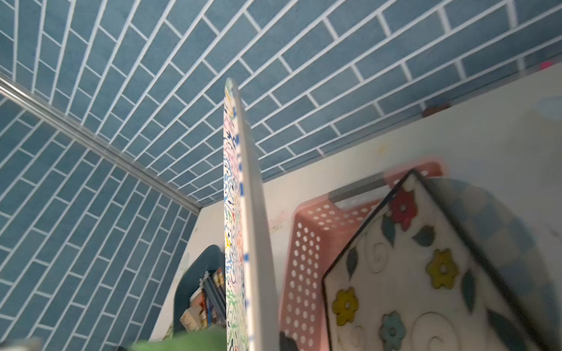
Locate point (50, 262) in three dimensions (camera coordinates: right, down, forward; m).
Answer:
(-0.598, 0.208, 0.607)

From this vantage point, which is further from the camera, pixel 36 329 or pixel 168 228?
pixel 168 228

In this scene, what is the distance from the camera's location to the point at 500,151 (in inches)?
13.88

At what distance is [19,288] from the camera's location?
54.9 centimetres

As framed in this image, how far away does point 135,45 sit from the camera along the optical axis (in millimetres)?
501

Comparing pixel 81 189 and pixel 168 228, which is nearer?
pixel 81 189

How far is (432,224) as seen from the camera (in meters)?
0.250

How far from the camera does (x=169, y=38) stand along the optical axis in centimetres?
48.1

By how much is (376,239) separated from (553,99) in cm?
27.5

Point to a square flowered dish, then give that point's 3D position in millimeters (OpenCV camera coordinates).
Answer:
(441,302), at (137, 102, 219)

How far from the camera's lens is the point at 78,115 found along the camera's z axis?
694 millimetres

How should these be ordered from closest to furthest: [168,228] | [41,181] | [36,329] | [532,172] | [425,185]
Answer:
[425,185]
[532,172]
[36,329]
[41,181]
[168,228]

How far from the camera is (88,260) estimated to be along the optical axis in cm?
67.1

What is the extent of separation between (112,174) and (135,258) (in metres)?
0.259

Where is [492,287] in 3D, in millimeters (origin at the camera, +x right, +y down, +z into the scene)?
(154, 77, 191)

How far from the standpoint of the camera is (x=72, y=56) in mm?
546

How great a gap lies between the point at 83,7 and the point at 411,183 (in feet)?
1.948

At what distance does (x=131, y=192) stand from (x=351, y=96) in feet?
2.377
